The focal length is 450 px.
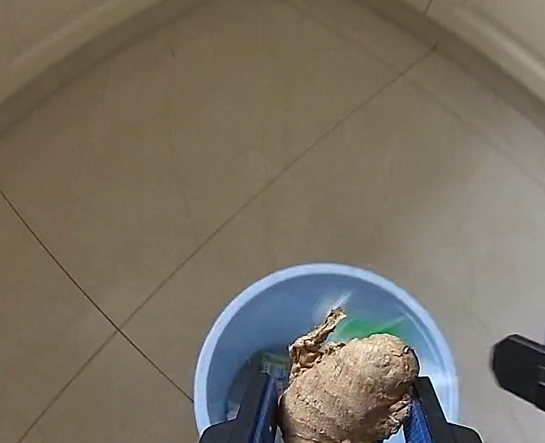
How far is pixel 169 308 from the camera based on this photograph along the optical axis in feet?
2.320

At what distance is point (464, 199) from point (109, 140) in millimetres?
727

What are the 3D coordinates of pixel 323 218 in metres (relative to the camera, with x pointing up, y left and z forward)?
(0.006, -0.093, 0.816)

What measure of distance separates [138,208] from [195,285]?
18.0 cm

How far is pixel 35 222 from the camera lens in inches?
29.24

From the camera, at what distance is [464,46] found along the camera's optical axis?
3.349 feet

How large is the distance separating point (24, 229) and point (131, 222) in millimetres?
209

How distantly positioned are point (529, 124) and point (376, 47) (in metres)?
0.441

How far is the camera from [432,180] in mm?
882

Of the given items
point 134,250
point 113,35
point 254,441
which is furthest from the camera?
point 113,35

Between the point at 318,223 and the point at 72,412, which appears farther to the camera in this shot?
the point at 318,223

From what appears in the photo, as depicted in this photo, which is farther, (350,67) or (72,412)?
(350,67)

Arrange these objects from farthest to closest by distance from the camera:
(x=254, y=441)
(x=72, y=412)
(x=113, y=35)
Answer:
(x=113, y=35) → (x=72, y=412) → (x=254, y=441)

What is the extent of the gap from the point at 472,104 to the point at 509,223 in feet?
1.072

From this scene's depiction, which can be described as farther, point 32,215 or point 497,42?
point 497,42

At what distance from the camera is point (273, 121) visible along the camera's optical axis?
35.73 inches

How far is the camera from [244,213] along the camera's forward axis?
0.803 m

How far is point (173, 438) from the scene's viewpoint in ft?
1.997

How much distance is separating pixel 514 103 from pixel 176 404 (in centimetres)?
104.1

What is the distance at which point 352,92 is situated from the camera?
975mm

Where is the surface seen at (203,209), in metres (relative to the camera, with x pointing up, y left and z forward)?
(0.022, 0.124, 0.797)

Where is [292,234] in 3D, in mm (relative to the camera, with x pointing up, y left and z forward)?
(-22, -34, 794)

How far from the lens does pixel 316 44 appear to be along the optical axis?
1035 millimetres
